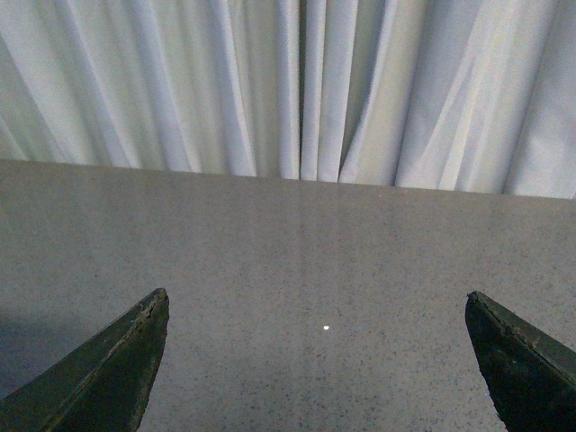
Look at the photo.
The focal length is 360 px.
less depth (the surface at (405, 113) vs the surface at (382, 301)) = surface at (382, 301)
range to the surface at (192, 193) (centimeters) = 65.3
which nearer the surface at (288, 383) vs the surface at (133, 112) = surface at (288, 383)
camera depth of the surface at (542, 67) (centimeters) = 50.5
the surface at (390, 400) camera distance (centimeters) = 30.8
